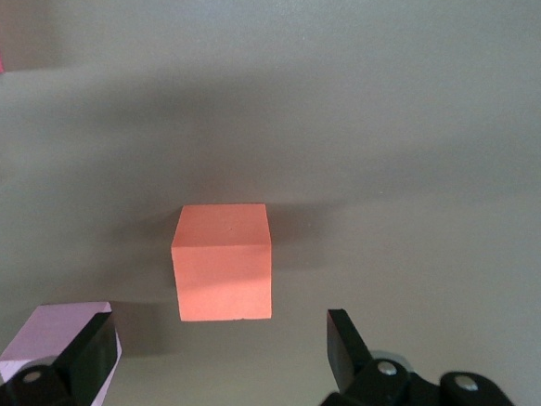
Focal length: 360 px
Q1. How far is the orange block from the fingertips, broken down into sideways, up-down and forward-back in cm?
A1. 0.4 cm left, 1.7 cm up, 6.5 cm forward.

